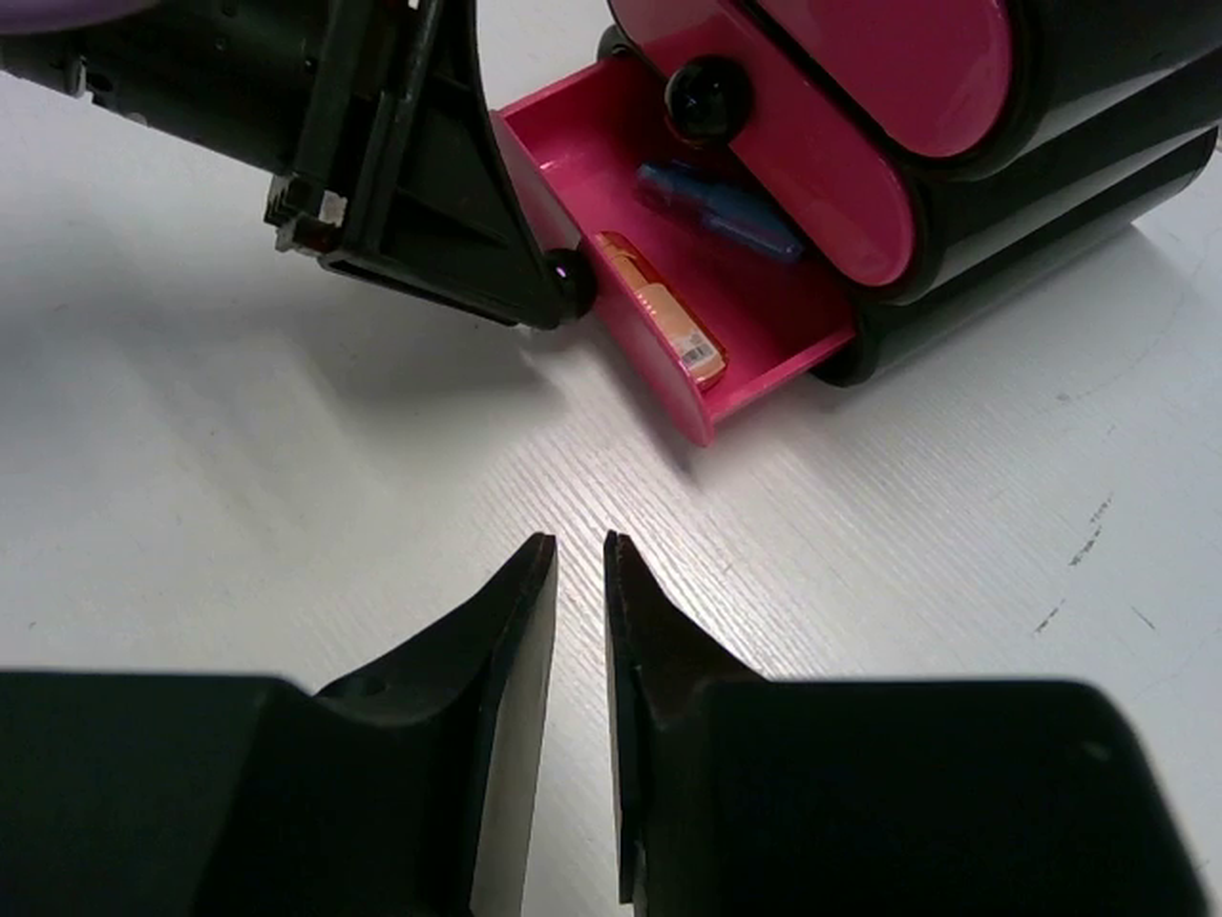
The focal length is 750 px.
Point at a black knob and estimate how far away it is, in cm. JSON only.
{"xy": [711, 94], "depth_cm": 25.2}
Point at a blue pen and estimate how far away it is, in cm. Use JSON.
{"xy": [728, 211], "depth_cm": 32.3}
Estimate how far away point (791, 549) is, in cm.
29.5
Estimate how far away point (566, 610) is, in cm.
28.5
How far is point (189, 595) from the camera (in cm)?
28.5
